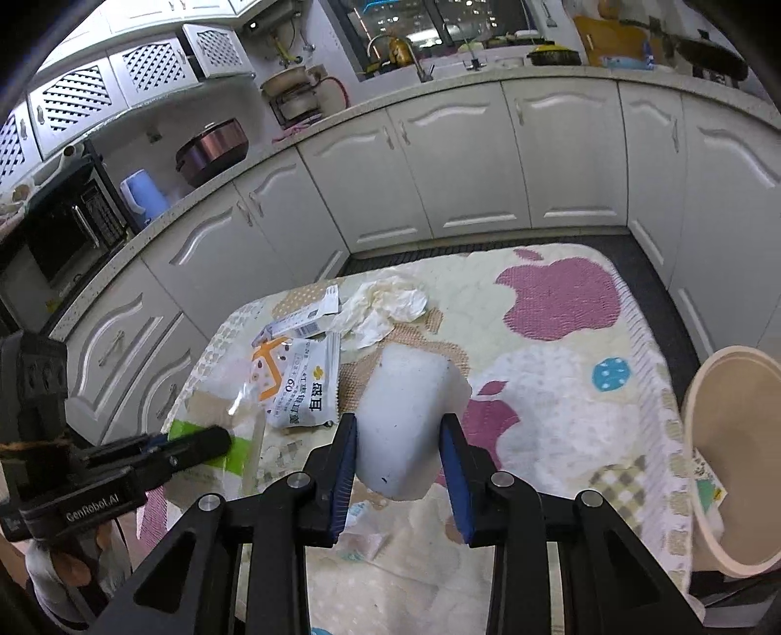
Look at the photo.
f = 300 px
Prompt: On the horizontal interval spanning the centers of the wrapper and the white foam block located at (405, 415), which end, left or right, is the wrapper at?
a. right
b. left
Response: b.

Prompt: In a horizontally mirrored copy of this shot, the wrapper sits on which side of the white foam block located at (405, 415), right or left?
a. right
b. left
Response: a.

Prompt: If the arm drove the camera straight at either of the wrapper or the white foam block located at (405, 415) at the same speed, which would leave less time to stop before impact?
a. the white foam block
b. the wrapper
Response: a.

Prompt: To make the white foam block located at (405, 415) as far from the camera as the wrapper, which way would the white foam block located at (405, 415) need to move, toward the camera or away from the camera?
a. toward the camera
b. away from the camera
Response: b.

